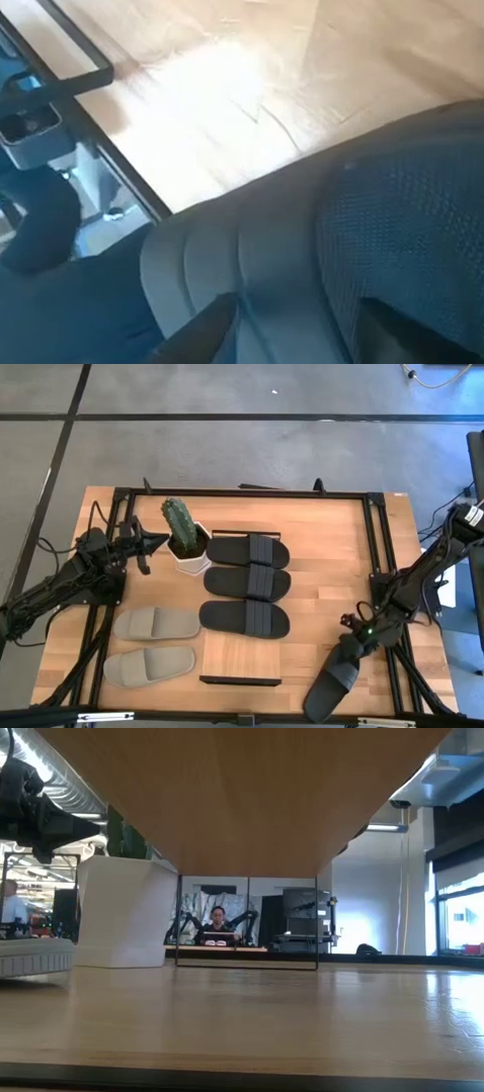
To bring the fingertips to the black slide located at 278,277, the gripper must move 0.3 in left, 0.3 in up and 0.2 in forward.
